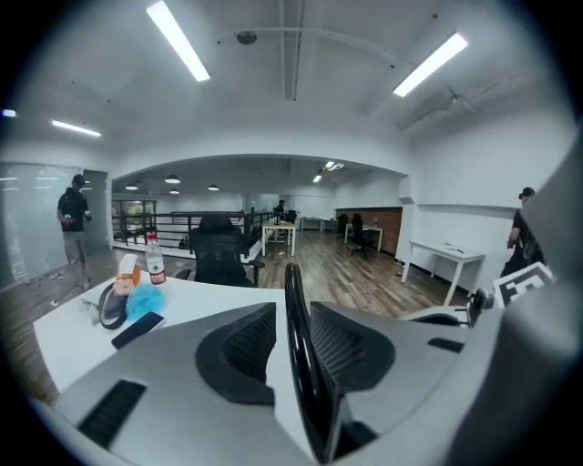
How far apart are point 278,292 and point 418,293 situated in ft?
7.99

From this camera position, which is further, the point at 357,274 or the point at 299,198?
the point at 299,198

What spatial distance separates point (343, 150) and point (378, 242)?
3194 millimetres

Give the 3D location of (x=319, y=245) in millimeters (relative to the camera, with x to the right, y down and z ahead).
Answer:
(855, 379, 4841)

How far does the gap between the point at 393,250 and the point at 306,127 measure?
154.42 inches

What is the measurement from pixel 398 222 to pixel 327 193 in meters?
3.24

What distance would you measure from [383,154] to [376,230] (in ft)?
8.31

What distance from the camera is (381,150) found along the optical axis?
2503 millimetres

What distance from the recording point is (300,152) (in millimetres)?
2511

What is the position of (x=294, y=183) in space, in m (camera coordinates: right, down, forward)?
(-0.024, -2.207, 5.691)

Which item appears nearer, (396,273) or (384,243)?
(396,273)

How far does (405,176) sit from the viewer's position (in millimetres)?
2700

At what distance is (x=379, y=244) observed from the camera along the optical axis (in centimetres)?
417.6

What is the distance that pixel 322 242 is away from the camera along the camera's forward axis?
17.576 feet

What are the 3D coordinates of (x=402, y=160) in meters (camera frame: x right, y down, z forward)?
(2.525, -1.757, 2.543)

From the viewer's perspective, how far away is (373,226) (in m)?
4.54

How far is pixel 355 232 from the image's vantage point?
379.5 cm

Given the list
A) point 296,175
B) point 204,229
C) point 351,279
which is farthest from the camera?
point 296,175

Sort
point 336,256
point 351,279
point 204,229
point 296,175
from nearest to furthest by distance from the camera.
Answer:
point 204,229
point 351,279
point 336,256
point 296,175

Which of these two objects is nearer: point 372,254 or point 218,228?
point 218,228

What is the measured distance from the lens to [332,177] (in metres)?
5.70

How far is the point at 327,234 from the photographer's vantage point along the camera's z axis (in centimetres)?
633.2

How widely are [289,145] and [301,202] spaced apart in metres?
3.55
